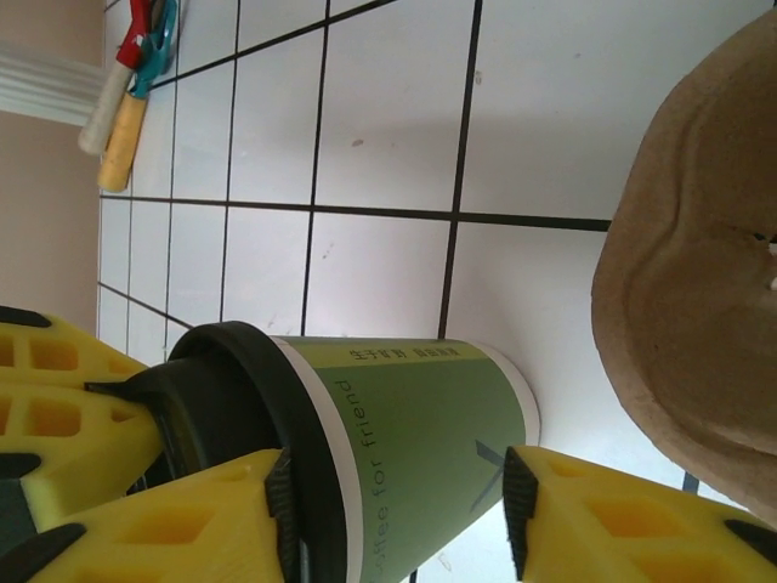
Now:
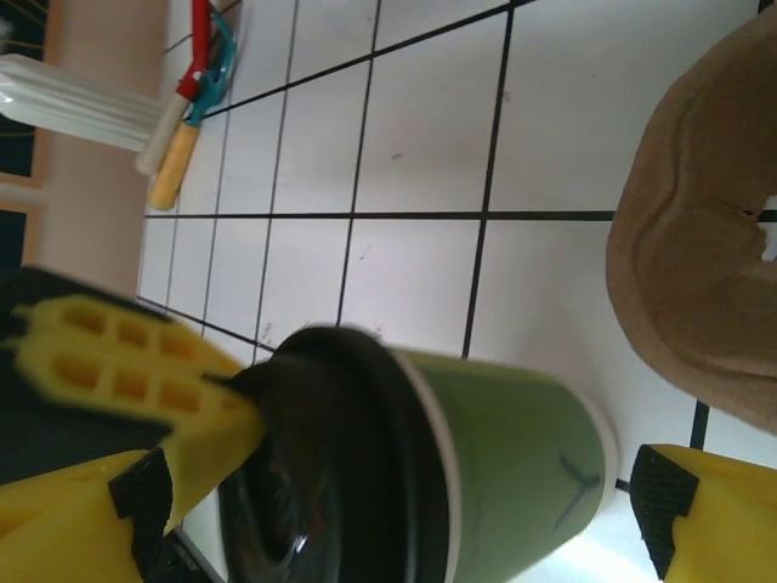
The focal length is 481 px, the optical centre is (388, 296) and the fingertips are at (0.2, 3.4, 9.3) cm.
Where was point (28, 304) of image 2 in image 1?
out of view
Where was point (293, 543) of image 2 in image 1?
out of view
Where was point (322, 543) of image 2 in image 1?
out of view
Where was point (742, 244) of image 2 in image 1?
[750, 274]
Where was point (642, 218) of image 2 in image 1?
[636, 253]
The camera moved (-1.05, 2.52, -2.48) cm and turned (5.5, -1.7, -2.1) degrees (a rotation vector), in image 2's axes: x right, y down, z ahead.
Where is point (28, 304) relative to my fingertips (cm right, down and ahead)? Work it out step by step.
Same point in image 1: out of view, so can't triangulate
Depth ≈ 11.2 cm
Right of the camera = (x − centre x) × depth / focal length = (28 − 388) × 11.2 / 481 = -8.4 cm
Down from the camera = (y − centre y) × depth / focal length = (304 − 296) × 11.2 / 481 = 0.2 cm
From the fingertips = (right, down, depth) − fingertips = (-8.4, 0.2, 11.2) − (0.2, 3.4, 9.3) = (-8.6, -3.2, 1.9) cm
Would closing now pinch that exact spot? no
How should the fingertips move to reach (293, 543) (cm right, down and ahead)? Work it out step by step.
Same point in image 1: out of view, so can't triangulate
Depth ≈ 11.6 cm
Right of the camera = (x − centre x) × depth / focal length = (293 − 388) × 11.6 / 481 = -2.3 cm
Down from the camera = (y − centre y) × depth / focal length = (543 − 296) × 11.6 / 481 = 6.0 cm
From the fingertips = (right, down, depth) − fingertips = (-2.3, 6.0, 11.6) − (0.2, 3.4, 9.3) = (-2.5, 2.6, 2.3) cm
Would closing now pinch that exact spot? no
